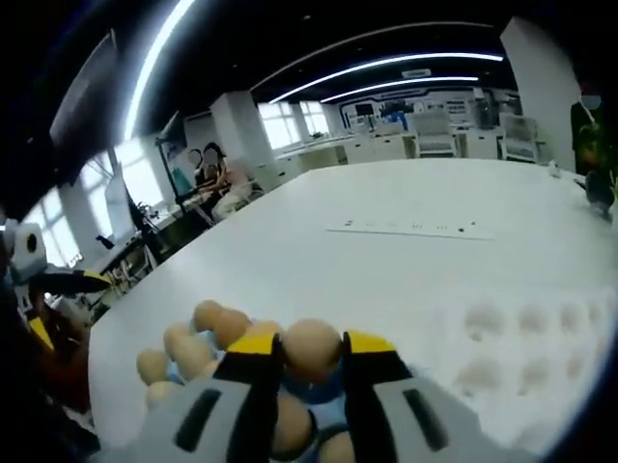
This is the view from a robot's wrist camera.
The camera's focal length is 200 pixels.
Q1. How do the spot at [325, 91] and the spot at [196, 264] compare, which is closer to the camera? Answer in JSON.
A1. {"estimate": "spot at [196, 264]"}

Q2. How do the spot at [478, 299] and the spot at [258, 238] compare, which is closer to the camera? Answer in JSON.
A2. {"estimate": "spot at [478, 299]"}

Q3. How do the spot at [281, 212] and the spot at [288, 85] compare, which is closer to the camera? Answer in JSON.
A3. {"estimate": "spot at [281, 212]"}

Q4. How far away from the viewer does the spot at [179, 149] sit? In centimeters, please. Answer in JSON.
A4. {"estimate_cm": 128.6}

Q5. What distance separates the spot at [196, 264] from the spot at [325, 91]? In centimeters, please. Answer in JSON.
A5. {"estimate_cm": 659.1}

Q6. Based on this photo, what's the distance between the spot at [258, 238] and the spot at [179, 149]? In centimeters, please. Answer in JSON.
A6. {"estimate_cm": 148.2}

